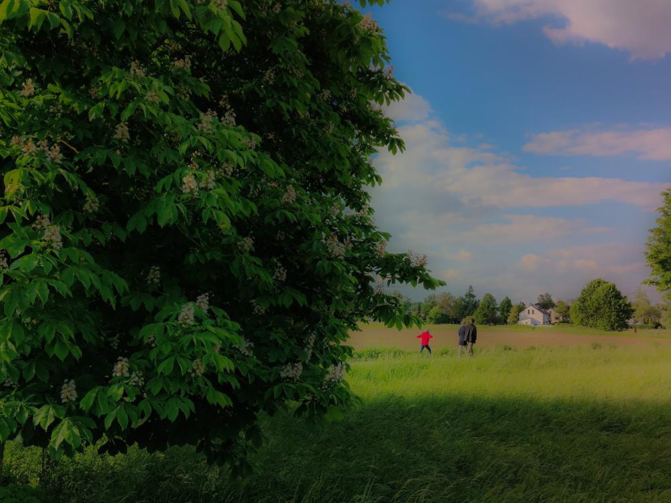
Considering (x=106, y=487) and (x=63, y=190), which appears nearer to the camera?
(x=63, y=190)

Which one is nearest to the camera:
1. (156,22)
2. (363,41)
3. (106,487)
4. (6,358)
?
(6,358)

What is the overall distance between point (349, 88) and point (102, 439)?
228 inches

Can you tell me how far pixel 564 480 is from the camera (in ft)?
32.0

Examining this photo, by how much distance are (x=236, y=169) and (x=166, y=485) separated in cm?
498

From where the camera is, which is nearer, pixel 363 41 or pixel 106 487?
pixel 363 41

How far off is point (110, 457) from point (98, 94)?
25.6ft

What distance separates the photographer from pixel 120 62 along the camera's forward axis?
6.32m

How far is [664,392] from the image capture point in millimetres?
16340

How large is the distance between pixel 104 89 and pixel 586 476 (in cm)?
947

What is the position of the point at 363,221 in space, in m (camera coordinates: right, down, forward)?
(0.41, -0.45, 8.41)

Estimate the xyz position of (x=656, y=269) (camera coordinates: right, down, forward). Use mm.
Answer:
(19660, 1075, 35553)

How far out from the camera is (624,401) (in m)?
15.0

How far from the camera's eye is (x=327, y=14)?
795 cm

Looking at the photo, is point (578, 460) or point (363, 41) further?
point (578, 460)

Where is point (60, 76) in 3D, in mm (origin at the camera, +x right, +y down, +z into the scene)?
(-2862, -1837, 6064)

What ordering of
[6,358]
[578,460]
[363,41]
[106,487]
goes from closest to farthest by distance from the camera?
[6,358]
[363,41]
[106,487]
[578,460]

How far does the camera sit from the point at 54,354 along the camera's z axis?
541 cm

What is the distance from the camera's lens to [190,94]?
6692 millimetres

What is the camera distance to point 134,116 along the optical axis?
584cm

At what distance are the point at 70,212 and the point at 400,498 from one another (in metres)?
6.38

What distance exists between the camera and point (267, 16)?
23.5 ft

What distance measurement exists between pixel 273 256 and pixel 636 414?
10.9 meters
